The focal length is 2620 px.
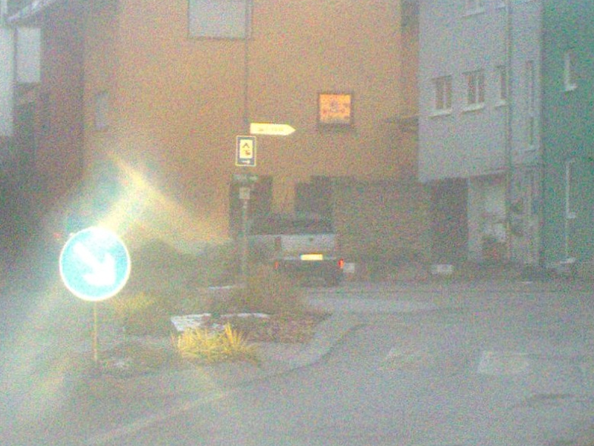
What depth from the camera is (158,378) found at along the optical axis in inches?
858

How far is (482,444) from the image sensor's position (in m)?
18.2

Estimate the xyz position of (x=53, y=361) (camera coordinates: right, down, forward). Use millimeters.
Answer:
(-2020, 1137, 21677)

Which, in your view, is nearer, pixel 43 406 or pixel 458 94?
pixel 43 406

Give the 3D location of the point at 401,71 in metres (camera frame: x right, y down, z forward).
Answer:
(3.08, -4.44, 77.66)

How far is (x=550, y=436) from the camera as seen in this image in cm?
1627

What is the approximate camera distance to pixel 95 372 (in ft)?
71.5

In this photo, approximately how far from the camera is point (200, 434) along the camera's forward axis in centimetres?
2181

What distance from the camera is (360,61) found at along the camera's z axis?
7754 centimetres

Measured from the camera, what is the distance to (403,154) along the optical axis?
77.8m

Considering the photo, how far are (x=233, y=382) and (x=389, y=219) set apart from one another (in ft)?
137

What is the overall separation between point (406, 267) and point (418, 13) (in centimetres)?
1688

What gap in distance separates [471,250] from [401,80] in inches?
573

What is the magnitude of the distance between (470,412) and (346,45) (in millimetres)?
56857

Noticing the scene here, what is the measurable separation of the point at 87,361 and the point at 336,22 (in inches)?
2213

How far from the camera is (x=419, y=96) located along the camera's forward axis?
77.9 metres

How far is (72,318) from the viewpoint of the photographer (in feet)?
71.4

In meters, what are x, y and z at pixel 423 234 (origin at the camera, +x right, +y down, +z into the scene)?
(3.07, 0.26, 63.64)

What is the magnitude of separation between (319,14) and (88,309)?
183 feet
